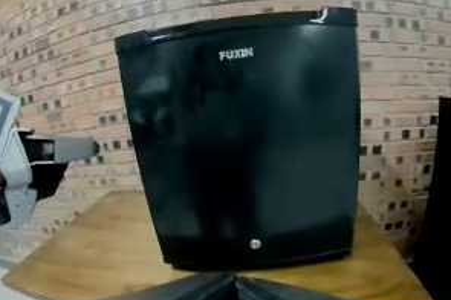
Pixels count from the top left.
Operator: How about the fridge, does it exceed 90 cm across? Answer yes or no.
Robot: no
Operator: How far into the scene is the fridge, counting from the camera?
Robot: about 38.5 cm
